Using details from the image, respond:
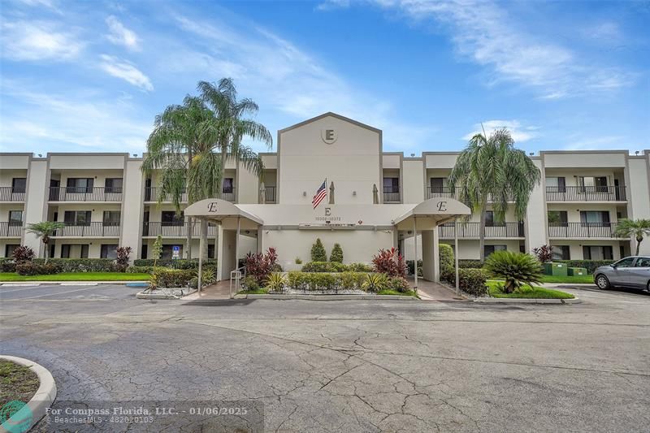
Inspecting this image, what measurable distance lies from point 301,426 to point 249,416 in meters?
0.61

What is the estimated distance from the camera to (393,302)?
12.8 m

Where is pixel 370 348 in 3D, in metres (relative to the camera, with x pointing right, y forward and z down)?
(0.82, 6.38, 2.40)

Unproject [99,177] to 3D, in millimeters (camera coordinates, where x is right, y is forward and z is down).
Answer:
(-19823, 30906, -3429)

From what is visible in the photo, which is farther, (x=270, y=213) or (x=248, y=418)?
(x=270, y=213)

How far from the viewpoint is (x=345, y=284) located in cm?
1455

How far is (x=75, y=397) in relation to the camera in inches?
168

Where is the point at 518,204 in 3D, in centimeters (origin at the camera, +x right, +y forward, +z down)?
(1169, 2120, -74)

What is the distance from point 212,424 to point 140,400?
1.23m

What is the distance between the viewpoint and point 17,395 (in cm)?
411

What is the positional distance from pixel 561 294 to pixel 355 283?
7908mm

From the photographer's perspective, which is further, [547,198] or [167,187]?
[547,198]

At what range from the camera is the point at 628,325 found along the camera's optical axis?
8766 millimetres

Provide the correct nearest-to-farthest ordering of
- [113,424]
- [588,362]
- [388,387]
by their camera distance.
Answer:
[113,424] → [388,387] → [588,362]

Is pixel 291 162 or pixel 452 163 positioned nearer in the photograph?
pixel 291 162

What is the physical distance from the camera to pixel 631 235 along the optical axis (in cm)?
2595

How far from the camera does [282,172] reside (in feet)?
77.5

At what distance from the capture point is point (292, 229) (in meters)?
20.3

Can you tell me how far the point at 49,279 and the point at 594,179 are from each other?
40577 millimetres

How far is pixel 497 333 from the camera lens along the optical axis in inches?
304

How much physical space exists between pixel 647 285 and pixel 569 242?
47.9 ft

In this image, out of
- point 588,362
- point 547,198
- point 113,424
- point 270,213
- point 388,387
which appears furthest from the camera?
point 547,198

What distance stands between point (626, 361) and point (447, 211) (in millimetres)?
8828
